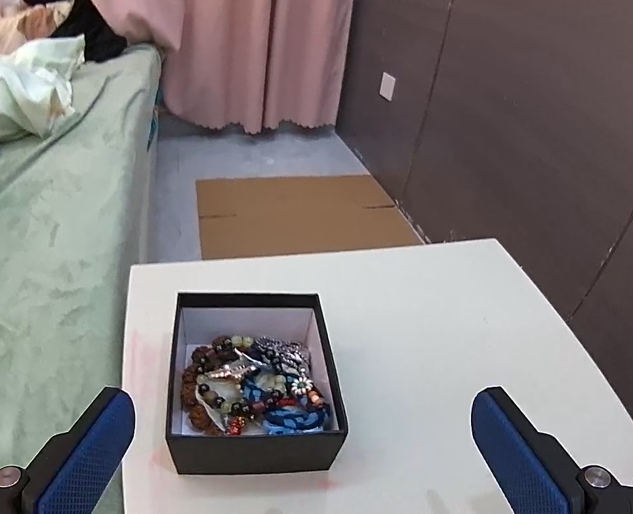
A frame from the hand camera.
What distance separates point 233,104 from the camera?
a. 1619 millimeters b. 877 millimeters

a. 1619 millimeters

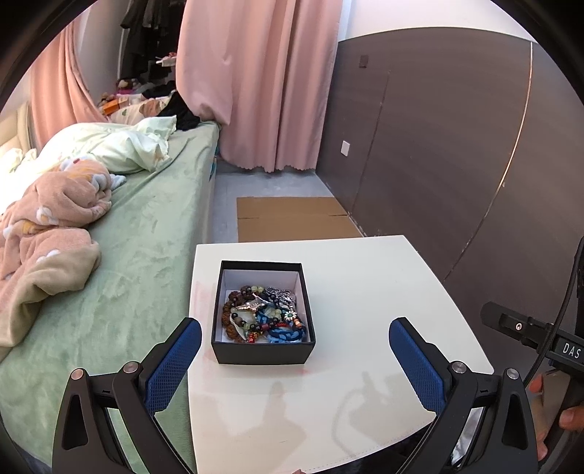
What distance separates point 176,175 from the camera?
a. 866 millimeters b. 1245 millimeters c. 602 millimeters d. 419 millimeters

c. 602 millimeters

